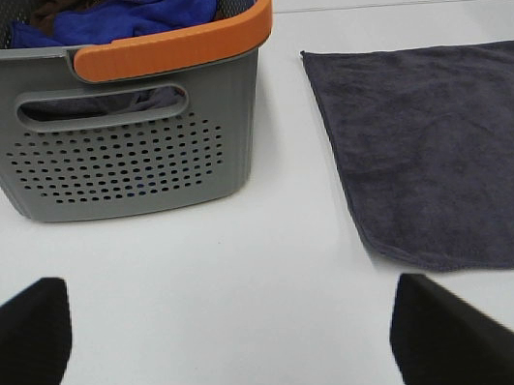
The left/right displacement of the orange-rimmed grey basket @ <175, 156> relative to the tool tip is 4.2 centimeters left.
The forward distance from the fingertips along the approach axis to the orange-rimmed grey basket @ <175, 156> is 27.9 centimeters.
